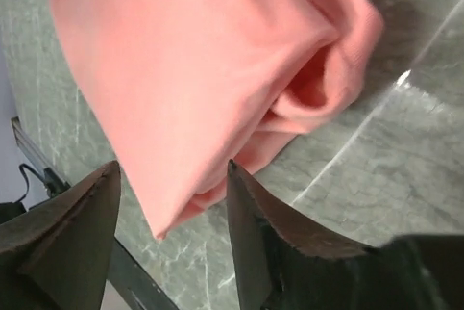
Prompt: In this picture, the fabric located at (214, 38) is left of the gripper or right?
Response: right

Prompt: Would the gripper still be short of the fabric after advancing 0.05 m in the direction it points?
Response: yes

